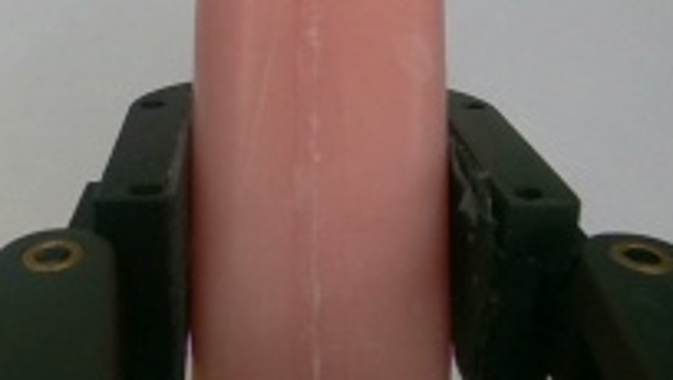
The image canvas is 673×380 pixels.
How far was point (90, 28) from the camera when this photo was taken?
259mm

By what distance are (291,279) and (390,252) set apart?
12 mm

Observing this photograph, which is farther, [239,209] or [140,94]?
[140,94]

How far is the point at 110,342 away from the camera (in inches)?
2.47

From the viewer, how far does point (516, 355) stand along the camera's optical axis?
0.280ft

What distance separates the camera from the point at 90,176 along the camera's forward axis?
9.43 inches

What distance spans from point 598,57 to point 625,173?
4.7 cm

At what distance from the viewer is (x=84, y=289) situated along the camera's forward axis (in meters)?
0.069

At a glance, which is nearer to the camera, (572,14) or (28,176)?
(28,176)

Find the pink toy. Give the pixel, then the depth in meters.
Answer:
(321, 246), 0.082 meters

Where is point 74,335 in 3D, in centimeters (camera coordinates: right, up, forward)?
(-2.4, -1.3, 6.3)

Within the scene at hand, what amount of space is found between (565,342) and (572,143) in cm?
20.1

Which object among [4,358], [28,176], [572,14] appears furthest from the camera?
[572,14]

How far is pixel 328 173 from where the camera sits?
8.2 centimetres

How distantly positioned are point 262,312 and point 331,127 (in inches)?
0.88

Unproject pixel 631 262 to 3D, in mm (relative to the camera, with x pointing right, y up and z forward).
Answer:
(31, -8, 80)

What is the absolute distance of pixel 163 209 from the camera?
0.078 meters

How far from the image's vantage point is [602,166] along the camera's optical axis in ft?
0.886
